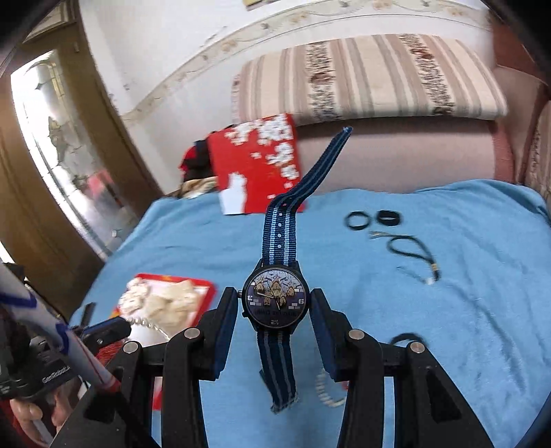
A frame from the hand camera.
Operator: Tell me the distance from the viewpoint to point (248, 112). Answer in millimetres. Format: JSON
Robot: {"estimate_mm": 485}
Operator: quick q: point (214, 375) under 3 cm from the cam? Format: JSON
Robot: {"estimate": false}
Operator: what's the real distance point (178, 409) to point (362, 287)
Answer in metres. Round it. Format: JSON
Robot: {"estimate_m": 0.30}
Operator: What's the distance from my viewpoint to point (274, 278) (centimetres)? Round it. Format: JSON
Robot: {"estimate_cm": 12}
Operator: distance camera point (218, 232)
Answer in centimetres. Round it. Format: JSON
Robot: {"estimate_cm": 54}
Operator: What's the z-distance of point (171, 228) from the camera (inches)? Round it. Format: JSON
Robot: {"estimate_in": 26}
